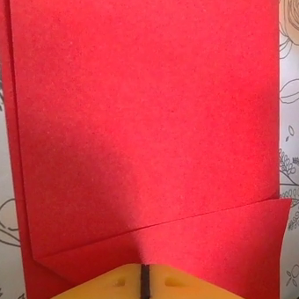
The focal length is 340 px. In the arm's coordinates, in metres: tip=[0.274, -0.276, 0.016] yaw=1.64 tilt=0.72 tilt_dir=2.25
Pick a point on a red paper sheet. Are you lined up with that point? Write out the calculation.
Red paper sheet: pixel (144, 102)
Where the gripper would land if it went straight down: (138, 276)
Error right in the image ≈ 0.002 m
Error up in the image ≈ 0.049 m
Image right, in the arm's axes = (cos(yaw), sin(yaw)) = (cos(1.64), sin(1.64)) = (-0.069, 0.998)
Image up, in the arm's axes = (-sin(yaw), cos(yaw)) = (-0.998, -0.069)
Move = error right × image right + error up × image up = 0.002 × (-0.069, 0.998) + 0.049 × (-0.998, -0.069) = (-0.049, -0.001) m
Target = tip + move = (0.274, -0.276) + (-0.049, -0.001) = (0.225, -0.277) m
Distance to move = √((-0.049)² + (-0.001)²) = 0.049 m
Lined up (within 0.02 m)? 0.049 ≥ 0.02, so no
